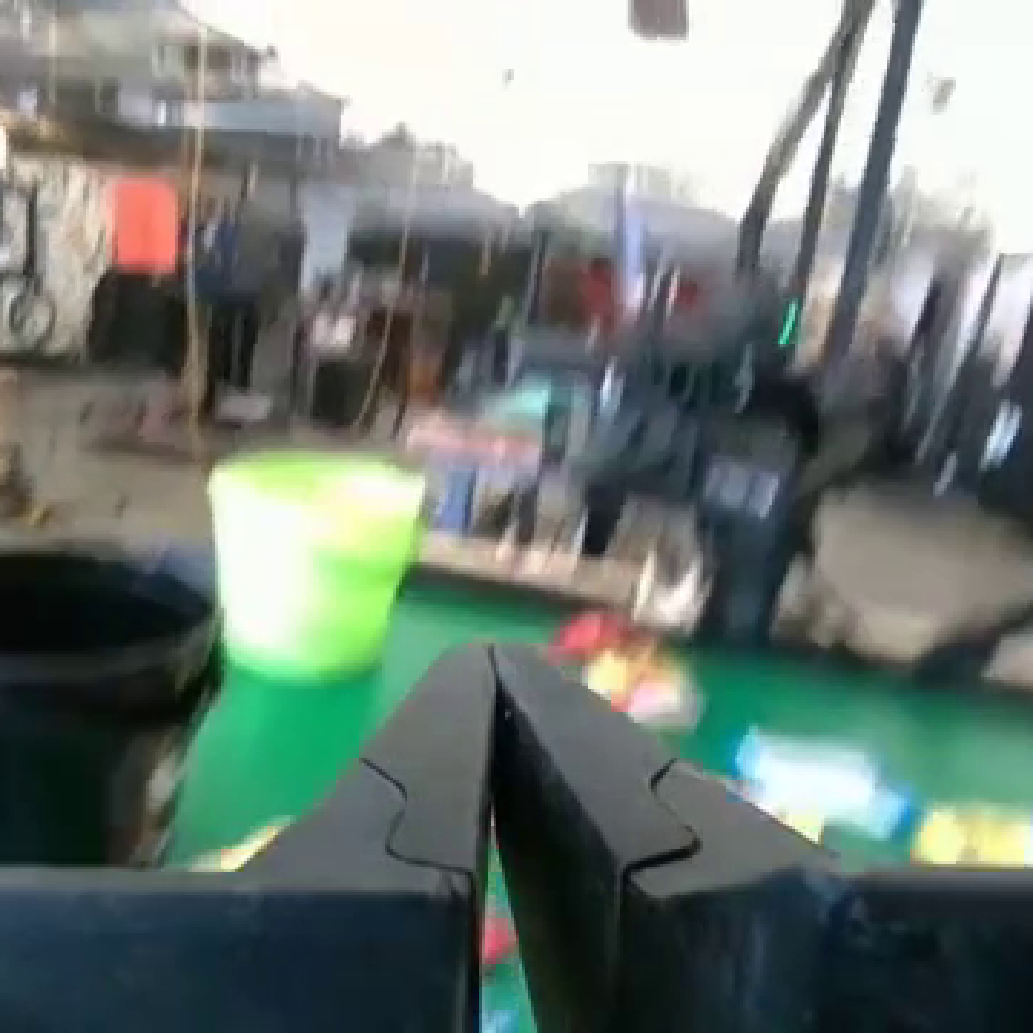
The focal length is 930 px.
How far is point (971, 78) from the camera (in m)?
3.346
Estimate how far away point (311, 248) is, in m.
4.926
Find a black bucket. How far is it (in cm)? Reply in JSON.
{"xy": [18, 761], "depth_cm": 33.1}
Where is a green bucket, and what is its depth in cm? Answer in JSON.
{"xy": [357, 520], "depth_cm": 57.7}
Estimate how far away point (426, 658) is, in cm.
66.1
